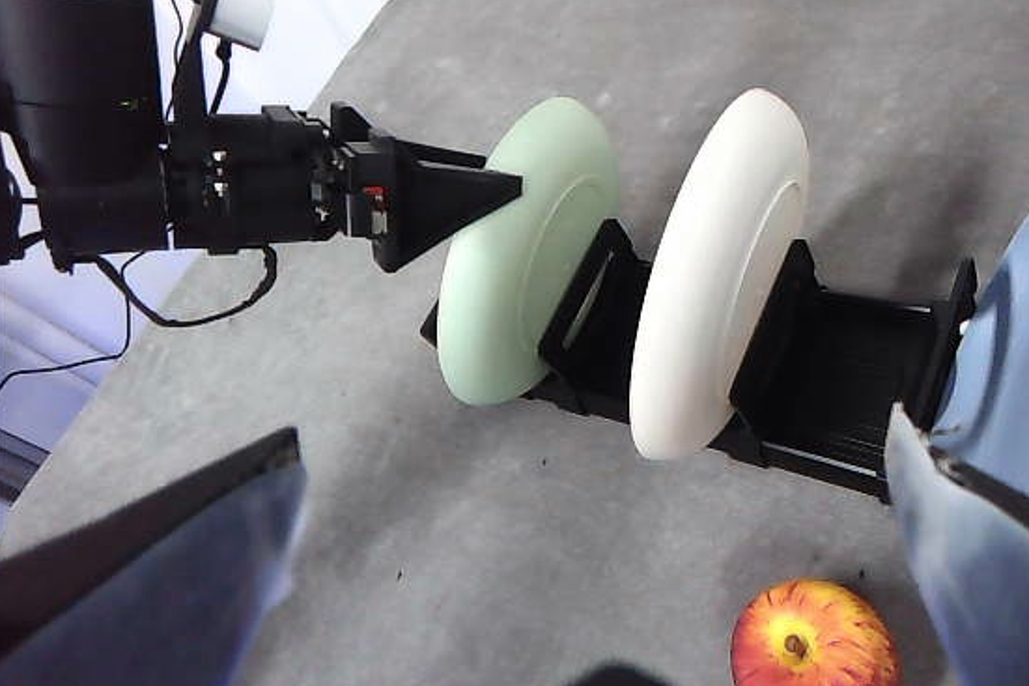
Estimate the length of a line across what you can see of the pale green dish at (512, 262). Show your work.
Physical size ~ 18.0 cm
Opposite edges: (460, 397), (585, 111)
Apparent size = sqrt((585 - 460)**2 + (397 - 111)**2) = 312 px
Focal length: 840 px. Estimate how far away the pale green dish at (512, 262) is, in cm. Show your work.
Distance from the camera = focal length * physical size / apparent size = 840 * 18.0 / 312 = 48.5 cm
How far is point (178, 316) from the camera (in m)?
0.871
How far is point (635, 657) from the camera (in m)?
0.454
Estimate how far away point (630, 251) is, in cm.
58.6
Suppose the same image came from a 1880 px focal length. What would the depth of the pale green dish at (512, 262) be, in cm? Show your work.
Distance from the camera = focal length * physical size / apparent size = 1880 * 18.0 / 312 = 108.5 cm
